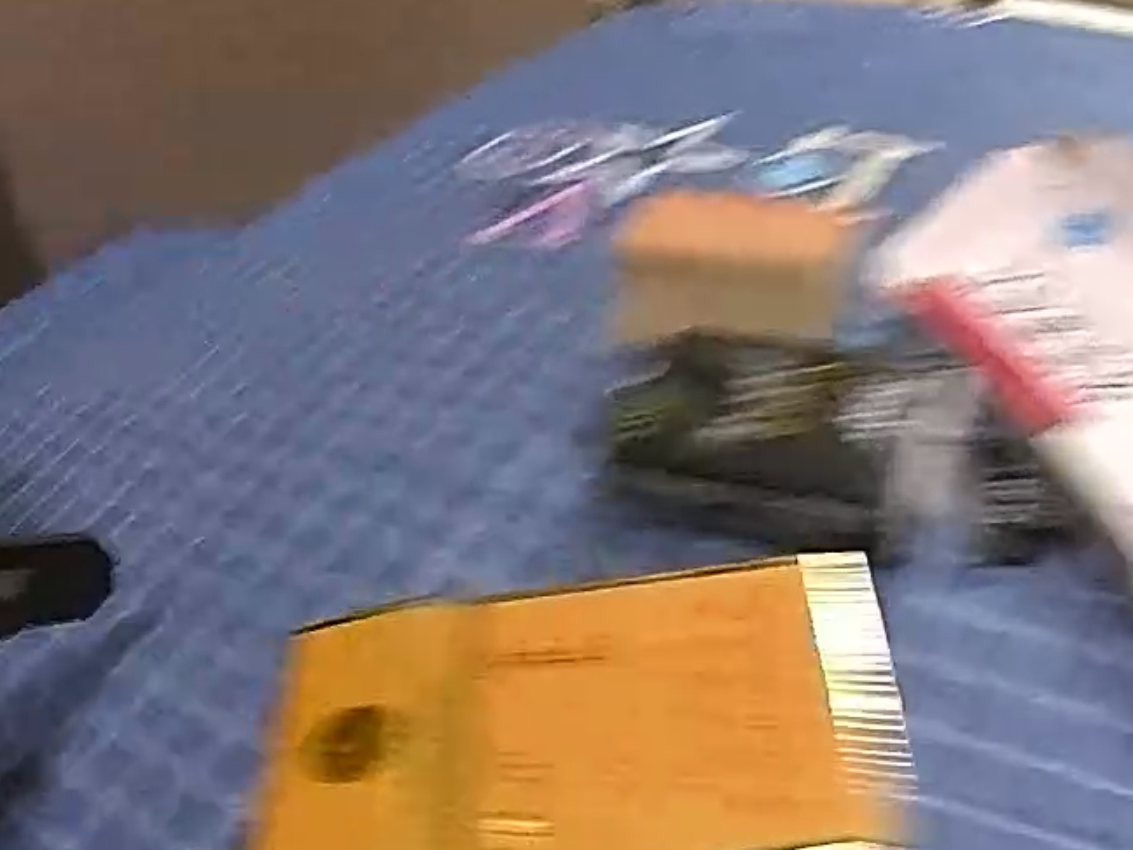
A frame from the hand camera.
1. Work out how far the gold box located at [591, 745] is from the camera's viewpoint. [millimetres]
Roughly 152 millimetres from the viewpoint.
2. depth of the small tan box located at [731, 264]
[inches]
Roughly 9.1 inches from the viewpoint.
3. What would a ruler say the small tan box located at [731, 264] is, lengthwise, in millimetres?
That's around 54 millimetres.
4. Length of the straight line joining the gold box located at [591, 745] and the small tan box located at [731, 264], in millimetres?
Approximately 123 millimetres.
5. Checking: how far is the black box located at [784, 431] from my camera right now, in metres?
The black box located at [784, 431] sits about 0.211 metres away.
